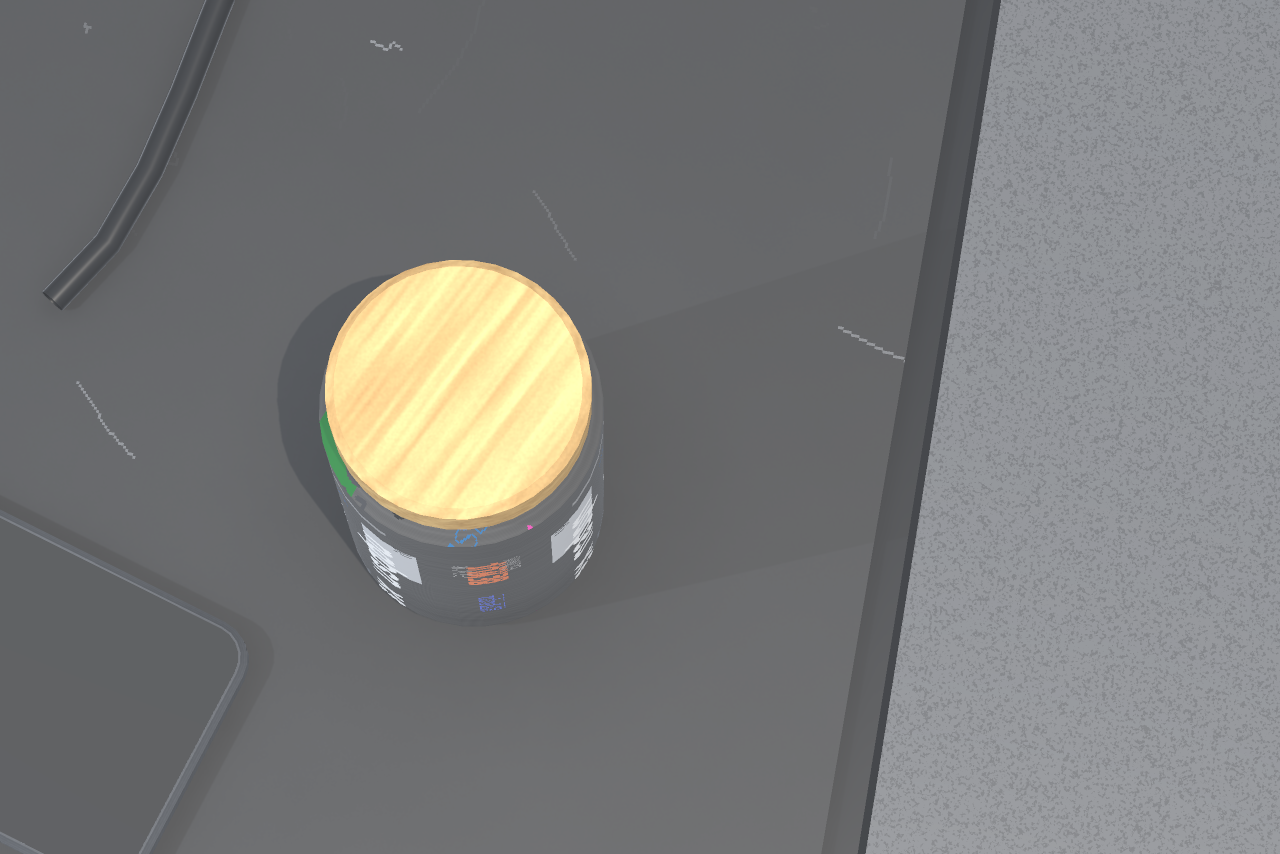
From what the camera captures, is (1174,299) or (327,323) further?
(1174,299)

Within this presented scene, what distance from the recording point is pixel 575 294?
1005 millimetres

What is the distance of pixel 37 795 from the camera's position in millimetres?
967

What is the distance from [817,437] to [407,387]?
158mm

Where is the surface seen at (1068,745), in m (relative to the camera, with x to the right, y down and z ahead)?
(0.175, 0.130, 1.644)

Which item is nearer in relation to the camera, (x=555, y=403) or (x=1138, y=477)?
(x=555, y=403)

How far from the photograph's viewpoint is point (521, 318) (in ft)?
2.869

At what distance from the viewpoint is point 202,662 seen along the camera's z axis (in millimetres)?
975

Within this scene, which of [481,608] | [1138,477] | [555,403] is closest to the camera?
[555,403]

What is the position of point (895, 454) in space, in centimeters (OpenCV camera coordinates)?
(6.3, 0.7, 99.9)

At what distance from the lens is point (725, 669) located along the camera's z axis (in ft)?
3.227

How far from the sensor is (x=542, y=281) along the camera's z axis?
1005mm

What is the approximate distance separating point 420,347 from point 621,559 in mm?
134

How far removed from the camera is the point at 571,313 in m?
1.003

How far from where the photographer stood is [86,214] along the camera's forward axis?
3.308ft

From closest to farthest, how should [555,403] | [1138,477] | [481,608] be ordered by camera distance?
[555,403], [481,608], [1138,477]

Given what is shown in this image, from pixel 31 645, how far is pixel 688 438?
0.168 meters

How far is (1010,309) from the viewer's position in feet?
5.527

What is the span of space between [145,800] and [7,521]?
0.252 feet

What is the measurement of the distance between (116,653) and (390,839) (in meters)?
0.080

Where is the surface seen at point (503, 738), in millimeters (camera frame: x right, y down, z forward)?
(-33, 76, 979)
